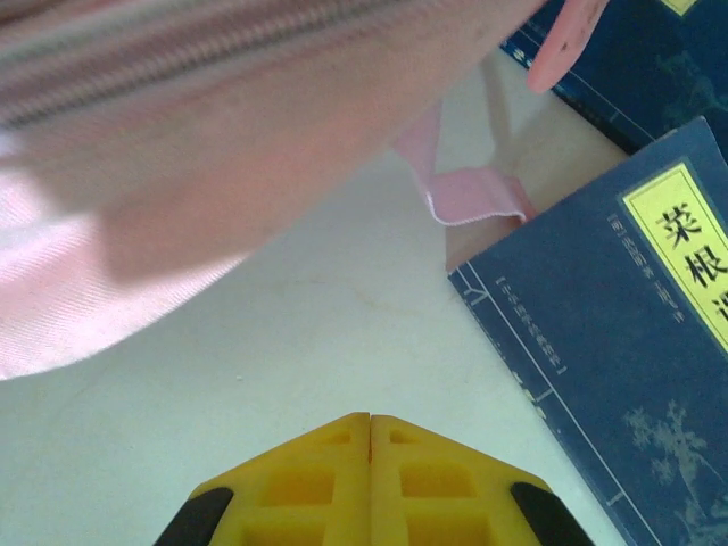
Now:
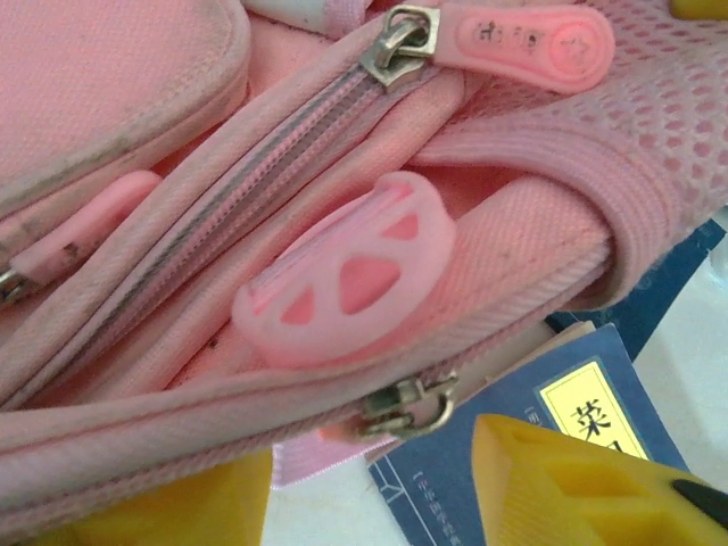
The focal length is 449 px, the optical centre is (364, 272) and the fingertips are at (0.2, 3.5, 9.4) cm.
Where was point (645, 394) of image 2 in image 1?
out of view
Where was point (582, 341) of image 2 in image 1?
[669, 141]
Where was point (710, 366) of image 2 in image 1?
out of view
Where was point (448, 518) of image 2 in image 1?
[533, 319]
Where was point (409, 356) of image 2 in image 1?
out of view
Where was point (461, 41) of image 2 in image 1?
out of view
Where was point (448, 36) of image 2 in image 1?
out of view
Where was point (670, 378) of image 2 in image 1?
out of view
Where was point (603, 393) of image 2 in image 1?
[692, 196]
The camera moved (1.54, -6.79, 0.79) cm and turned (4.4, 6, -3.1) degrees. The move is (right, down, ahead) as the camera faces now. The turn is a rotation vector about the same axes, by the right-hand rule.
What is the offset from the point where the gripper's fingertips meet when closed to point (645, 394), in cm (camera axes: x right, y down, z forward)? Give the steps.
Match in image 1: out of view, so can't triangulate
Estimated depth ≈ 21.0 cm
Right of the camera ≈ 13.3 cm
Down from the camera ≈ 5.8 cm
Offset = (right, down, depth) - fingertips = (13.3, 5.8, 21.0) - (0.2, 3.5, 9.4) = (13.1, 2.3, 11.6) cm
Between the fingers? no
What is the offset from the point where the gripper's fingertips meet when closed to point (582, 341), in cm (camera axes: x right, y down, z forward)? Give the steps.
Match in image 1: (669, 141)
Lens distortion: small
With the camera's turn undone = (669, 141) rotated by (-4.4, -6, 3.1) degrees = (605, 199)
Parallax in y = 199 - 341 = -142 px
Pixels from centre = 199 - 272 = -73 px
Depth = (focal length * move down - pixels from centre * move ahead) / parallax = (449 * (-6.79) - (-73) * 0.79) / (-142) = (-3048.71 - (-57.67)) / (-142) = -2991.04 / (-142) = 21.1 cm
Right of the camera ≈ 10.4 cm
Down from the camera ≈ 3.3 cm
Offset = (right, down, depth) - fingertips = (10.4, 3.3, 21.1) - (0.2, 3.5, 9.4) = (10.2, -0.2, 11.7) cm
Between the fingers? no
